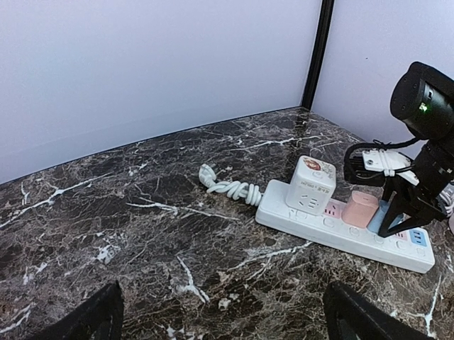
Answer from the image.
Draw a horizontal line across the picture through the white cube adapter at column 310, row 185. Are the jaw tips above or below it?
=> below
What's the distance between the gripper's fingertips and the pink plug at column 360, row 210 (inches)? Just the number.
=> 11.1
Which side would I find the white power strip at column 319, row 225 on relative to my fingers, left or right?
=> right
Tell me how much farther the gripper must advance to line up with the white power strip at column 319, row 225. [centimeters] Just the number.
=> 19.3
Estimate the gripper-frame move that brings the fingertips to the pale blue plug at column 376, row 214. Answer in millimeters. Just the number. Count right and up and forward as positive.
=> [+215, -88, +181]
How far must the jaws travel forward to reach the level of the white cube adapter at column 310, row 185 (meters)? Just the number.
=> 0.209
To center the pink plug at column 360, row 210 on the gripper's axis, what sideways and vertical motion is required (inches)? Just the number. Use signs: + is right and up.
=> [+7.5, -3.3]
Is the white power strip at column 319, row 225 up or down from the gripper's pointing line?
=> down
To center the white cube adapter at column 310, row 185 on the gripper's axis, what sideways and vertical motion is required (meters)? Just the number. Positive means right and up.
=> [+0.113, -0.055]
